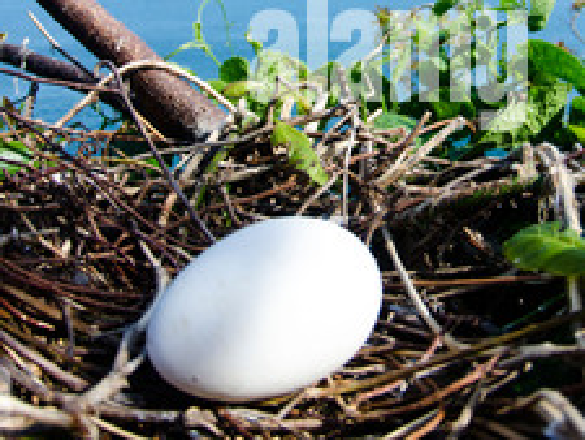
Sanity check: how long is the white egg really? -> approx. 0.06 m
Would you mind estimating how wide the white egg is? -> approx. 0.04 m
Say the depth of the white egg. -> approx. 0.25 m
